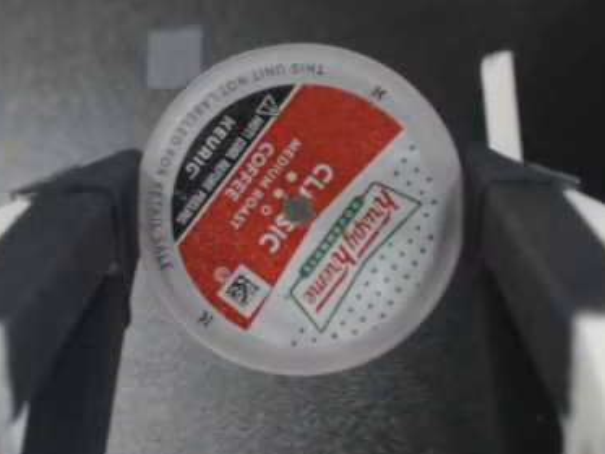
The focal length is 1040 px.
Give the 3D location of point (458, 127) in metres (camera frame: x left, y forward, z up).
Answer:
(-0.049, 0.322, 0.031)

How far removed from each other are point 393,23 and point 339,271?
8.99 inches

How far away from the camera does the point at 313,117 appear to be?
12.0 cm

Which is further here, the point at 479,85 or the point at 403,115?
the point at 479,85

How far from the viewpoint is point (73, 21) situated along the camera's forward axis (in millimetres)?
354

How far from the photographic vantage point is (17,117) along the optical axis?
0.347 metres

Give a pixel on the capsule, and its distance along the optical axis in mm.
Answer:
[299,206], 120 mm

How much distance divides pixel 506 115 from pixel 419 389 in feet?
0.292

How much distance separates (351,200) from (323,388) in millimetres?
192

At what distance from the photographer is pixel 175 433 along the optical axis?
0.308 m

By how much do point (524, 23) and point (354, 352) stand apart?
0.232 meters

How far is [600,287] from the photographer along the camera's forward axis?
78 mm

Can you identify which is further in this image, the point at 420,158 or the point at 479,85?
the point at 479,85

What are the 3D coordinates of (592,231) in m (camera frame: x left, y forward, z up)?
(-0.025, 0.090, 0.000)

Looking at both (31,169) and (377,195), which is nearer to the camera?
(377,195)

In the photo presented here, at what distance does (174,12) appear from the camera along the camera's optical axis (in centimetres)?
34.9

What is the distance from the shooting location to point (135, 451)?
0.309 metres

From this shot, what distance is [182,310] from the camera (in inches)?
4.80
